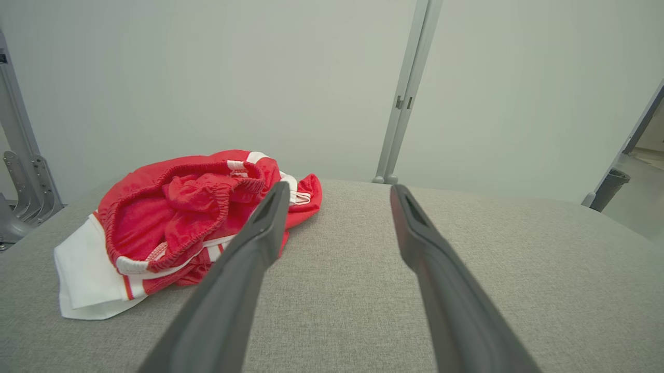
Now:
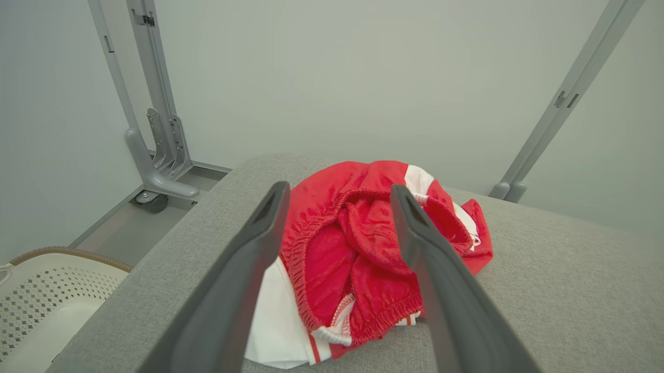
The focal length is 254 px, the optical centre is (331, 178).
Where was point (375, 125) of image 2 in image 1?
[255, 140]
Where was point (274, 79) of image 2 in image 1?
[146, 106]
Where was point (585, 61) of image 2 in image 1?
[405, 71]
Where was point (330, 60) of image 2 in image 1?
[200, 86]
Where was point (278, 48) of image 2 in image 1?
[146, 78]
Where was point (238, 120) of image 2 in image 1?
[114, 152]
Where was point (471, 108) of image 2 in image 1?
[332, 116]
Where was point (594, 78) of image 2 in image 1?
[416, 84]
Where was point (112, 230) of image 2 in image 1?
out of view
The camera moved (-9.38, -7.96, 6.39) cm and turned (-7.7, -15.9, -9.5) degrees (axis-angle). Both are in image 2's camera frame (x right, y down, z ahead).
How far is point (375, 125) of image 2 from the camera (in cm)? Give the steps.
In image 1: (255, 140)
Lens distortion: small
Corrected for the turn = (255, 140) rotated by (7.7, 15.9, 9.5) degrees = (336, 100)
Disparity in x = 336 - 375 = -39 px
Pixels from centre = 336 - 331 = 5 px
Depth = (focal length * move right - pixels from centre * move ahead) / disparity = (254 * (-9.38) - 5 * 6.39) / (-39) = (-2382.52 - 31.95) / (-39) = -2414.47 / (-39) = 61.9 cm
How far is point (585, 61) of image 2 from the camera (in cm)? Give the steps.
In image 1: (405, 71)
Lens distortion: too large to triangulate
Estimated depth ≈ 48.2 cm
